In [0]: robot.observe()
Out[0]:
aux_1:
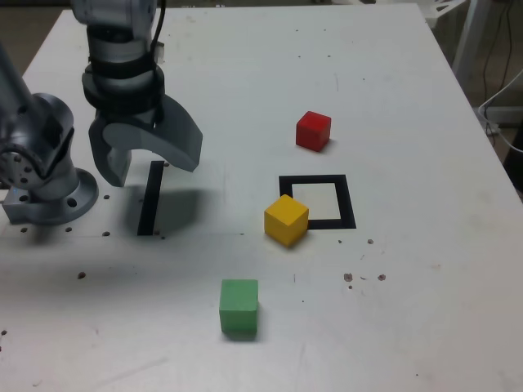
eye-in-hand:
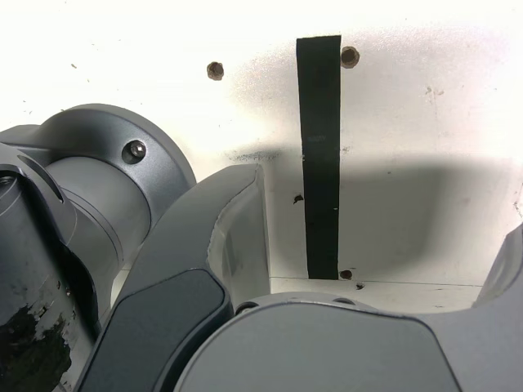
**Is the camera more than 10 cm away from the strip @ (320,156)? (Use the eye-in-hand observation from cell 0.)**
yes

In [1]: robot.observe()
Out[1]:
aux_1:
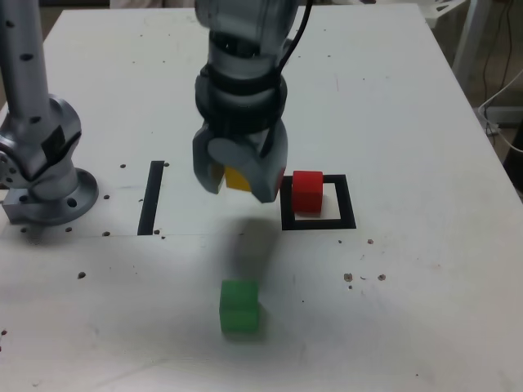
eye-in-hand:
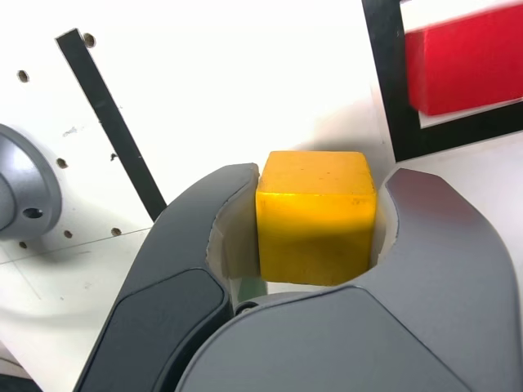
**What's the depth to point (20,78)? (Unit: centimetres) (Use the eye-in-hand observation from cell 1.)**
23.1 cm

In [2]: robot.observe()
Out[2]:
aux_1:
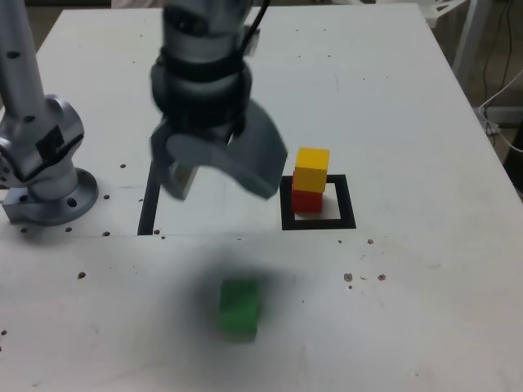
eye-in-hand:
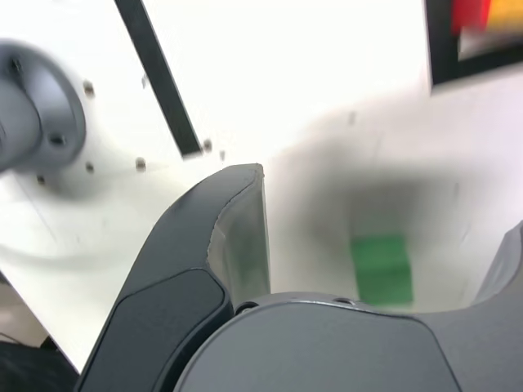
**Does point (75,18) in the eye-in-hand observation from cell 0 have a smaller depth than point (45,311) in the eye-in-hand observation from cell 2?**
yes

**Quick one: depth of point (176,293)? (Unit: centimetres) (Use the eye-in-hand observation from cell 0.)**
7.0 cm

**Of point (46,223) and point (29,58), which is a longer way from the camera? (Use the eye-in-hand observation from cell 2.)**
point (46,223)

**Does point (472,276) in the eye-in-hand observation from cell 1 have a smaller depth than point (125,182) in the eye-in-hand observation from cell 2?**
yes

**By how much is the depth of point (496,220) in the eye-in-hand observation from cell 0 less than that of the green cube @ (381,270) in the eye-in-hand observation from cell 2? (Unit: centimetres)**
5.6 cm

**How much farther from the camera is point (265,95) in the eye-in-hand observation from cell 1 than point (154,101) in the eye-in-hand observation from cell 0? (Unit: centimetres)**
3.1 cm

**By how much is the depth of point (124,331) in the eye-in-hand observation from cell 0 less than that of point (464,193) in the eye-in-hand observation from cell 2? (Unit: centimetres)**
17.0 cm

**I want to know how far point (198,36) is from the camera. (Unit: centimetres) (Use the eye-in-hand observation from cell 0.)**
15.1 cm

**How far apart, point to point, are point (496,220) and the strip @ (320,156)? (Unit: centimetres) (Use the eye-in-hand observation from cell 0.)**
10.5 cm

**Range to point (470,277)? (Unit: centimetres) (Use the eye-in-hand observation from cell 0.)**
19.8 cm

